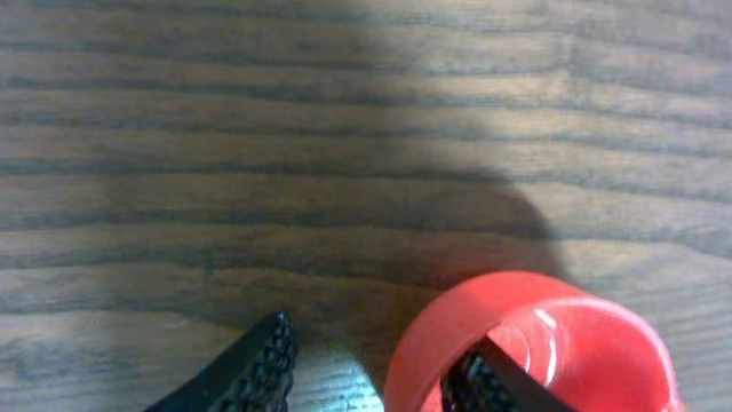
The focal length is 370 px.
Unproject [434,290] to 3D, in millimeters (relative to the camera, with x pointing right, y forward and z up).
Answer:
(18, 105, -24)

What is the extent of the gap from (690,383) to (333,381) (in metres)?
0.12

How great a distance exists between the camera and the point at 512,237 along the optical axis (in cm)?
10.9

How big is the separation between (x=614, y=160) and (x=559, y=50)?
0.125ft

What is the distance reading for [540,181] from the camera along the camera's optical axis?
110 millimetres

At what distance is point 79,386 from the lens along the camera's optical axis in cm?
8.9

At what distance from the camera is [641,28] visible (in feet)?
0.38

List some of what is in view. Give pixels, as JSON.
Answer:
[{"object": "red scoop", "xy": [572, 345]}]

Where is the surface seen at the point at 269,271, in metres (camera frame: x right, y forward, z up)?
(-0.026, 0.096, -0.017)

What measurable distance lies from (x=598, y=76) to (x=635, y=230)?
5.0 cm

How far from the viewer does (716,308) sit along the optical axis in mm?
124

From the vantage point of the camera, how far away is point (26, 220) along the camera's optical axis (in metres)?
0.09

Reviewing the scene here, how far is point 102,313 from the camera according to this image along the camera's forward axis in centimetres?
8.9

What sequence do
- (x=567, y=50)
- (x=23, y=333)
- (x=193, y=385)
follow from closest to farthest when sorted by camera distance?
(x=193, y=385) < (x=23, y=333) < (x=567, y=50)

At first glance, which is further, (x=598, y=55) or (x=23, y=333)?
(x=598, y=55)

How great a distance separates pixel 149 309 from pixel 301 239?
0.04 metres

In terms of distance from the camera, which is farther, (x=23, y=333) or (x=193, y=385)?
(x=23, y=333)

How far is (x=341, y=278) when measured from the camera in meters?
0.10
